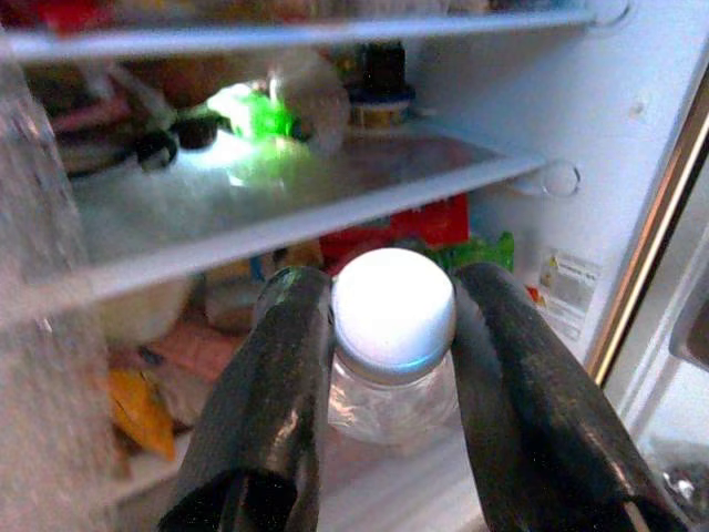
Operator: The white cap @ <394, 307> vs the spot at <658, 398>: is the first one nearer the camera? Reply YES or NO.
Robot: YES.
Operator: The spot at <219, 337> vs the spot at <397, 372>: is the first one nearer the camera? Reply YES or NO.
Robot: NO.
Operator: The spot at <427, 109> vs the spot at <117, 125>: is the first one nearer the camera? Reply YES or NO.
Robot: NO.
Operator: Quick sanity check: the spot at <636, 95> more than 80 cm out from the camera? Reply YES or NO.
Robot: NO.
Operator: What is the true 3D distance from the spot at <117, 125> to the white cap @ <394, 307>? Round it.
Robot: 49 cm.
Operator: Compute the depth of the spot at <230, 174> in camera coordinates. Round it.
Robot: 51 cm.
